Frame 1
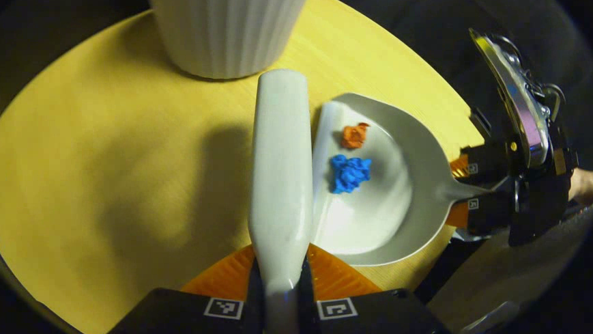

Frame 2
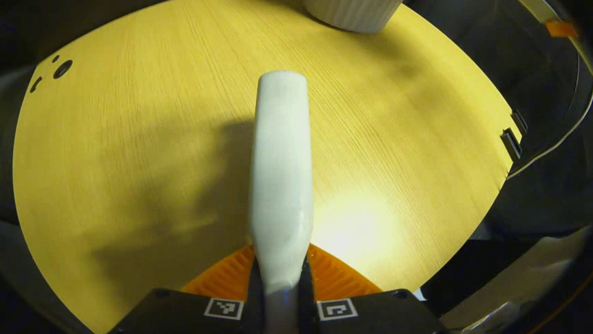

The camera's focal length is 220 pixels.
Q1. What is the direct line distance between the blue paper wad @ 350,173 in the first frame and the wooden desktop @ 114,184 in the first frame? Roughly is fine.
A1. Approximately 27 cm

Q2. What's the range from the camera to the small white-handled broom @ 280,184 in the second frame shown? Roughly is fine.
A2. Approximately 10 cm

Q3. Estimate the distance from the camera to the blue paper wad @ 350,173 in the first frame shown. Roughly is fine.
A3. Approximately 24 cm

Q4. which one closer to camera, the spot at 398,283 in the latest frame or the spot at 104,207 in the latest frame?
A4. The spot at 104,207 in the latest frame

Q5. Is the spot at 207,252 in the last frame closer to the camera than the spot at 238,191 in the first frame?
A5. Yes

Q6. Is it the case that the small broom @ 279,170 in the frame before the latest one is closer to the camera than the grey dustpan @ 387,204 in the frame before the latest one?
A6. Yes

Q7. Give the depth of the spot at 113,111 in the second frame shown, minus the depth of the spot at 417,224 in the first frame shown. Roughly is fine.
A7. -7 cm

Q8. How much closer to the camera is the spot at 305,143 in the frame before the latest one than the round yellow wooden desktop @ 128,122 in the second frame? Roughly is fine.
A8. 6 cm

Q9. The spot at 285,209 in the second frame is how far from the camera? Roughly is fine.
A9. Approximately 10 cm

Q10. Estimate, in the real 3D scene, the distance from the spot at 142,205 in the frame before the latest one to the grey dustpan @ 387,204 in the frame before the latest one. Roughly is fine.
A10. Approximately 29 cm

